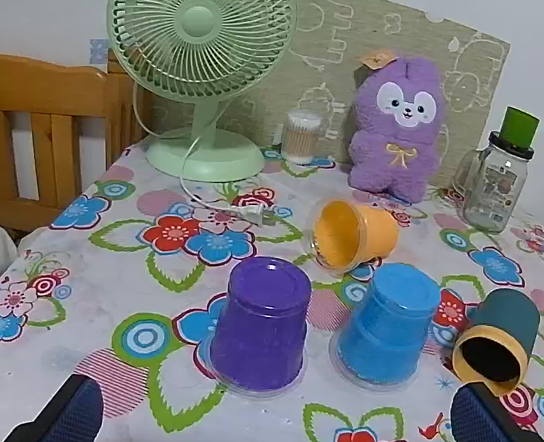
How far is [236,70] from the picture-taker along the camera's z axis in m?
0.471

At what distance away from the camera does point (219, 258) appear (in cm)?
41.2

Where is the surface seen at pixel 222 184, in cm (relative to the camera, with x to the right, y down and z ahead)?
(-6.6, -4.8, 55.6)

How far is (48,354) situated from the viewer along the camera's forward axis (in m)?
0.271

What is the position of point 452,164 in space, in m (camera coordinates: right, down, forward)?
(0.316, -0.103, 0.688)

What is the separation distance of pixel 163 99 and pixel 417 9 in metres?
0.445

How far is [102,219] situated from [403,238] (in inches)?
14.21

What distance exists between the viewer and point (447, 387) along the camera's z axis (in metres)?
0.306

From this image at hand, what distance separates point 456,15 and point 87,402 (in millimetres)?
696

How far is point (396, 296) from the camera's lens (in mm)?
275

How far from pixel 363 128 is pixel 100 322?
1.507 feet

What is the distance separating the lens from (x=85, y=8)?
1.987 feet

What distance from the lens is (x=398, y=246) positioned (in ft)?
1.610

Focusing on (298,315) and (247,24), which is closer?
(298,315)

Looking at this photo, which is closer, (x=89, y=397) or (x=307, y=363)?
(x=89, y=397)

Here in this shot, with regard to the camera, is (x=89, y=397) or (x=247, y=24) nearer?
(x=89, y=397)

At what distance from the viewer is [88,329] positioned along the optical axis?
0.988 feet
